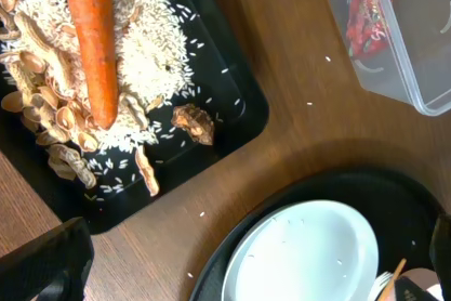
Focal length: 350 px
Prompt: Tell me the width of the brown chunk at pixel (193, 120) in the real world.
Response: 1.0 in

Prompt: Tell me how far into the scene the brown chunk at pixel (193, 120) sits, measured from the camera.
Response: 12.1 in

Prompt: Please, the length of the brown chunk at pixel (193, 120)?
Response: 1.5 in

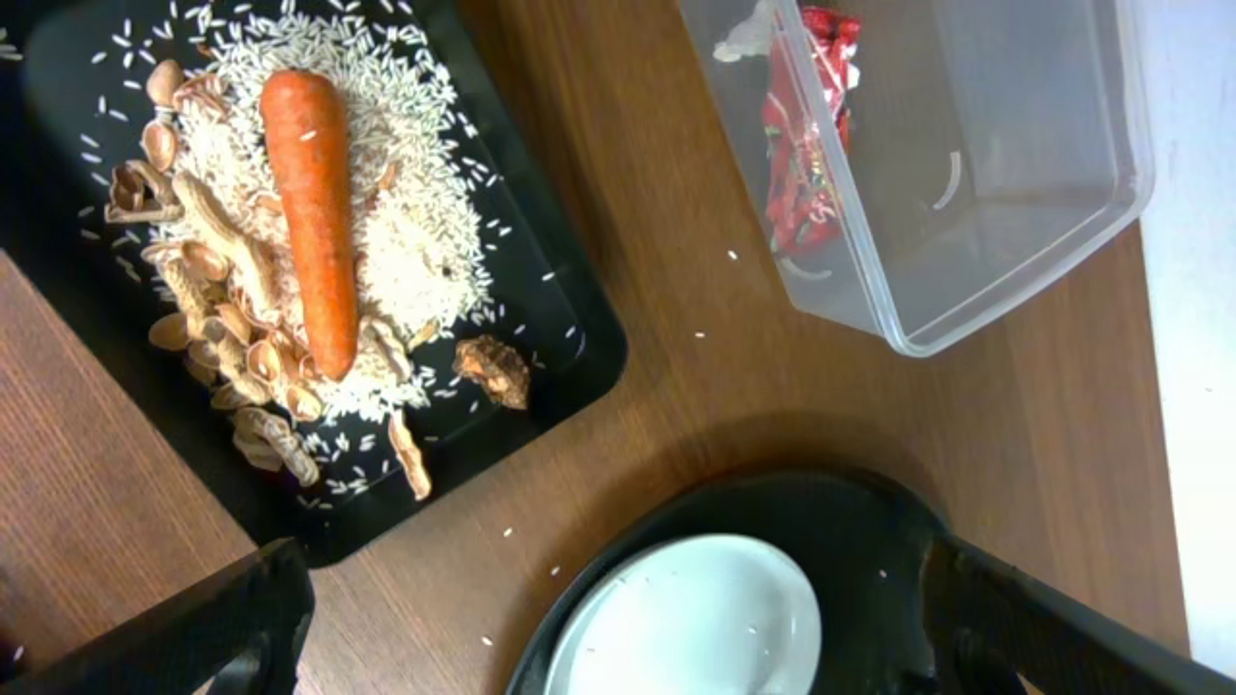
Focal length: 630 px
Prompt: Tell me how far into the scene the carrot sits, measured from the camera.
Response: 9.8 in

